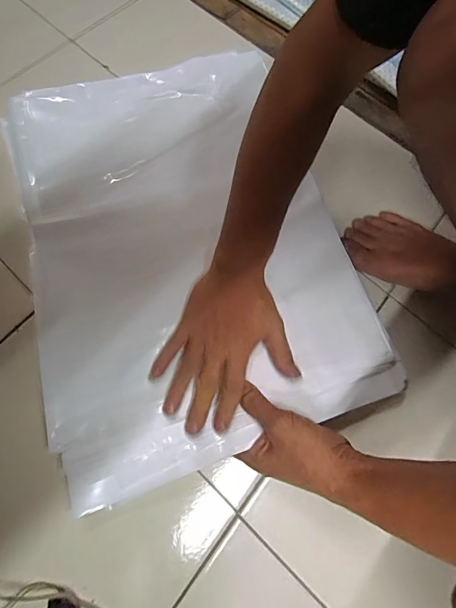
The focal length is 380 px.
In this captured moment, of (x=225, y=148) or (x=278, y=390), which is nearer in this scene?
(x=278, y=390)

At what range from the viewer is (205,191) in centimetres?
45.0

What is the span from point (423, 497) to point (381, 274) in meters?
0.246

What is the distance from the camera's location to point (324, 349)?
0.431 m

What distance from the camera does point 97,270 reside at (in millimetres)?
410

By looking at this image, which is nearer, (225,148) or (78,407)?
(78,407)

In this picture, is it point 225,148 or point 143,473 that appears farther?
point 225,148

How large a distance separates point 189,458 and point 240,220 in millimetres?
232

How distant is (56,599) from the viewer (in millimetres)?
384

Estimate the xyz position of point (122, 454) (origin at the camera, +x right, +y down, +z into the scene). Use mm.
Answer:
(-102, 132, 389)

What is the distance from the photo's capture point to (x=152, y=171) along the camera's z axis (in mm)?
454

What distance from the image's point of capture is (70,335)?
39.0 cm

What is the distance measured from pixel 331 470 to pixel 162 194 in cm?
32.2

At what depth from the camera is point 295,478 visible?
378 millimetres

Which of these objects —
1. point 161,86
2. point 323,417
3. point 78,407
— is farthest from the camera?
point 161,86

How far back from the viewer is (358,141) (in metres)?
0.520

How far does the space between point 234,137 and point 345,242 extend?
201 mm

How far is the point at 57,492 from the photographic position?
0.405m

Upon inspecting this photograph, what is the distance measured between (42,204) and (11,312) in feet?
0.426

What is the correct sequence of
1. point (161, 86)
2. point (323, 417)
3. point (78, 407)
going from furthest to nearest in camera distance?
point (161, 86)
point (323, 417)
point (78, 407)

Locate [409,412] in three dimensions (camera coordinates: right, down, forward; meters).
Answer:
(0.196, 0.107, 0.475)

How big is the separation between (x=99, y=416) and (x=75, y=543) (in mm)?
113

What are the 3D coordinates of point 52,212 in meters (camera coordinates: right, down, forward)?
(-0.206, -0.109, 0.410)
